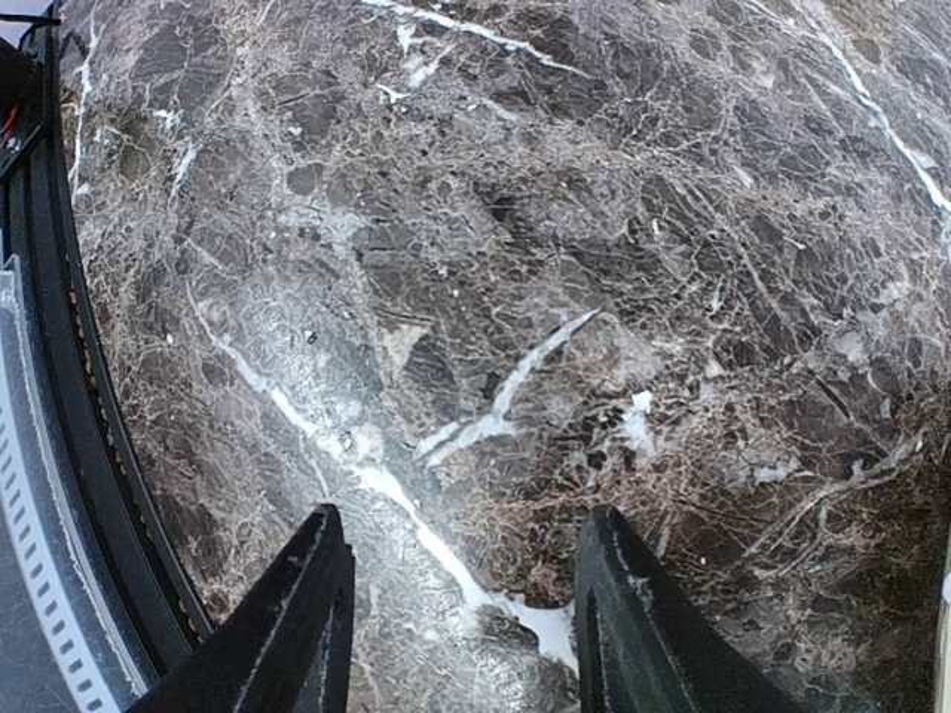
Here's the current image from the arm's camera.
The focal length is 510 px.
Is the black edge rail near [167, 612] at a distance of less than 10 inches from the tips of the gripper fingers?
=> yes
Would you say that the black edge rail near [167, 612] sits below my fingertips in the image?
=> yes
